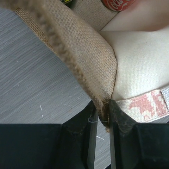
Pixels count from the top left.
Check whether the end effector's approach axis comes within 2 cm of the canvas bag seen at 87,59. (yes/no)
No.
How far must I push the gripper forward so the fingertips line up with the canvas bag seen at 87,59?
2.1 cm.
